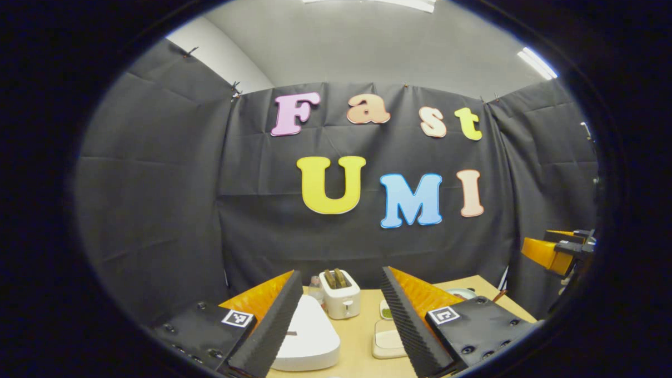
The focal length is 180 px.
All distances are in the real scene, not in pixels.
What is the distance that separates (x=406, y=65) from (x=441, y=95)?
1.435 m

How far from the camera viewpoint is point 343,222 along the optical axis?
901 millimetres

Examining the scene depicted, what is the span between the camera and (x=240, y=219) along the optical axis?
910 mm

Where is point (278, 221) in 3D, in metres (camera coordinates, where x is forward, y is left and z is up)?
(0.909, 0.312, -0.197)

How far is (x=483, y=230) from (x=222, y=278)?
64.92 inches

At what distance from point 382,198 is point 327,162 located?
1.178ft

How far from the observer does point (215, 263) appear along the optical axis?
783 millimetres

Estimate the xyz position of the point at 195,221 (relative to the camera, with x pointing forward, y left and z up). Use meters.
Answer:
(0.710, 0.744, -0.187)

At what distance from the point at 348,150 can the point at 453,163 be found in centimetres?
63.8

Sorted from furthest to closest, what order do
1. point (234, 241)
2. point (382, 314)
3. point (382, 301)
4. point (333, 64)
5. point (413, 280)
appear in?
point (333, 64) > point (234, 241) > point (382, 301) > point (382, 314) > point (413, 280)

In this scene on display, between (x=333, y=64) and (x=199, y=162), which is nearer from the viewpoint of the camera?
(x=199, y=162)

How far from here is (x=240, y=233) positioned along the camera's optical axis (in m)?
0.900

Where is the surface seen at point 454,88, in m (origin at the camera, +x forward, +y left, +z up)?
(1.818, -1.768, 1.754)

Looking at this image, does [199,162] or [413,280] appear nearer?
[413,280]

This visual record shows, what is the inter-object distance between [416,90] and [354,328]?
4.960 feet

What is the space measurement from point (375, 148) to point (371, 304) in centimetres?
90.0

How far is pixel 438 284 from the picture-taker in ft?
2.405

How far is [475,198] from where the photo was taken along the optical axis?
81.4 cm

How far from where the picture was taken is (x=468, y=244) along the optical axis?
794mm

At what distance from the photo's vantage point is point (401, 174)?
2.982ft

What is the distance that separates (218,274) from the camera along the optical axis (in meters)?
0.772

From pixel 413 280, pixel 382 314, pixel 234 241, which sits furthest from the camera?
pixel 234 241

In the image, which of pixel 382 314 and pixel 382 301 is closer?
pixel 382 314
